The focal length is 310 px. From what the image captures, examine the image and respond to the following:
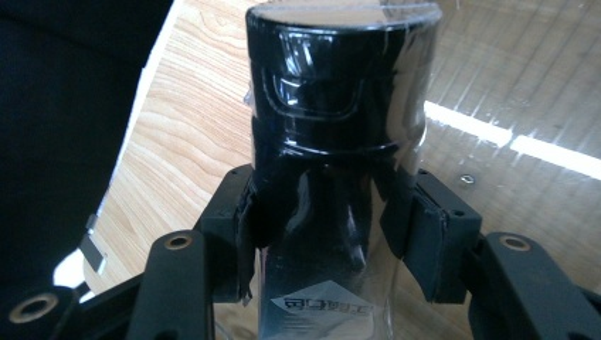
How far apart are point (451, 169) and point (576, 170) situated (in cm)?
5.8

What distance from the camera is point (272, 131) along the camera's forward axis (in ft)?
0.226

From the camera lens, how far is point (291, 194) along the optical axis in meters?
0.072

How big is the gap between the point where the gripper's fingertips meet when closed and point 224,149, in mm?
181

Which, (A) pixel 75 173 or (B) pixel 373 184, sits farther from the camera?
(A) pixel 75 173

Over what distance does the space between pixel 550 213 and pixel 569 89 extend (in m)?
0.065

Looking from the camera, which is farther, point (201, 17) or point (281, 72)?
point (201, 17)

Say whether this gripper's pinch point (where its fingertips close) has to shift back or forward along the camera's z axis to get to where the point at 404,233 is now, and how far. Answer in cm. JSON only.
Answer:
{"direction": "back", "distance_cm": 2.9}

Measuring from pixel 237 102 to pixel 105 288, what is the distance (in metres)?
0.270

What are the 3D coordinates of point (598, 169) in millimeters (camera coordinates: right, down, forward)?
(149, 0, 153)

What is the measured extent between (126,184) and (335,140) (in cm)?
34.3

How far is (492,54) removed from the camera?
6.97 inches

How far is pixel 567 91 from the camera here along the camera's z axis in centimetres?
16.0

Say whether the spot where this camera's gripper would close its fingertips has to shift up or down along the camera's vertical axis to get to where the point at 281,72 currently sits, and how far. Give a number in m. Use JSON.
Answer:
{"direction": "up", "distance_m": 0.026}

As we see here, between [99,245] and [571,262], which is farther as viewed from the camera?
[99,245]

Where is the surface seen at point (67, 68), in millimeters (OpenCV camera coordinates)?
(-692, -301, 909)

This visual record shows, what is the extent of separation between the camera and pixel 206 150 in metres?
0.285

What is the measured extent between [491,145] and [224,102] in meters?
0.210

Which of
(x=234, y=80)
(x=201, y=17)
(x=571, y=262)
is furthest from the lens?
(x=201, y=17)

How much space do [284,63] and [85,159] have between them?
1.188 m

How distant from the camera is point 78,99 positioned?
0.957 meters

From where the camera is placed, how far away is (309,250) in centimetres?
7.5

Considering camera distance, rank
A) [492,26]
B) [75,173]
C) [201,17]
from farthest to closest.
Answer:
[75,173] → [201,17] → [492,26]

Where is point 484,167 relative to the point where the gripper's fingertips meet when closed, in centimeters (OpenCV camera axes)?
(9.7, -0.8, 6.4)

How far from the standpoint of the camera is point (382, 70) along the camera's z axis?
2.28 inches

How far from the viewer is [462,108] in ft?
0.601

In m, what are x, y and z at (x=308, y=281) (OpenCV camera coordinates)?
(0.002, 0.028, 0.077)
